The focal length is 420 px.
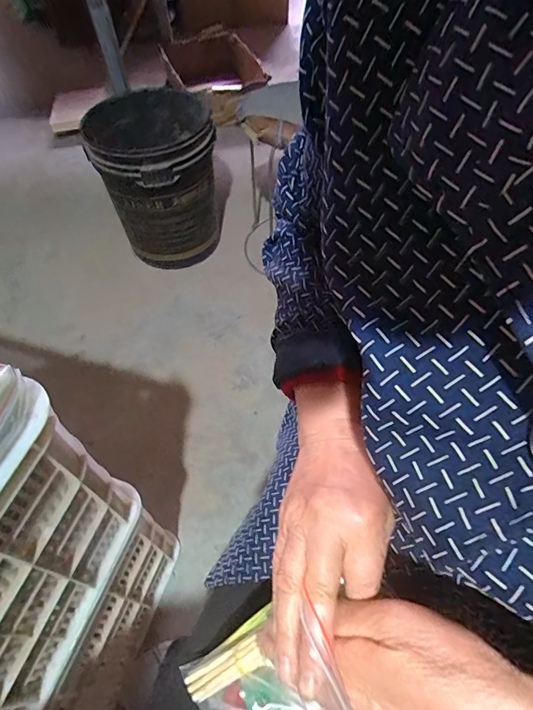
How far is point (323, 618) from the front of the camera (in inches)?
9.38

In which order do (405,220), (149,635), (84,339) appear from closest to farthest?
(405,220)
(149,635)
(84,339)

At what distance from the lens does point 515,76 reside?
14.5 cm

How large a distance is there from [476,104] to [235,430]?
938 millimetres

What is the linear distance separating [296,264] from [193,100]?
3.978ft

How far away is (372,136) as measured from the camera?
0.662 feet

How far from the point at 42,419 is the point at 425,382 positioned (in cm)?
35.2

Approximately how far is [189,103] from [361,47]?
4.286ft

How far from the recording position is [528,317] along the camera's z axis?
5.94 inches

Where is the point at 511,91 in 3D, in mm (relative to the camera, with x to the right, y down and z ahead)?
(84, -90, 145)

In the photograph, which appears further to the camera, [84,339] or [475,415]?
[84,339]

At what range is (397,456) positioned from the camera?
0.204 metres

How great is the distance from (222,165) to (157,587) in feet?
4.265

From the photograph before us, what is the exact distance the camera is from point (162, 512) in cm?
96.0

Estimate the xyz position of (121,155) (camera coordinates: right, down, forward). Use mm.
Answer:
(-368, -506, 1076)

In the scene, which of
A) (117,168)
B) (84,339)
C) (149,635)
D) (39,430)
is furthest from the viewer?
(84,339)

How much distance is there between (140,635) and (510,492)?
85.5cm

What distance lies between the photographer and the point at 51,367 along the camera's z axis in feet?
3.645

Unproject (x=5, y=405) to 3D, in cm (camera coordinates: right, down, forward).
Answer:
(-23.3, 4.6, 38.0)

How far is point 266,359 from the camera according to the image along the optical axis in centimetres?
115.0

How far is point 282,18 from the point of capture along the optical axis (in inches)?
87.99

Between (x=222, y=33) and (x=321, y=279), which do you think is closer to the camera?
(x=321, y=279)

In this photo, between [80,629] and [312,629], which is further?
[80,629]
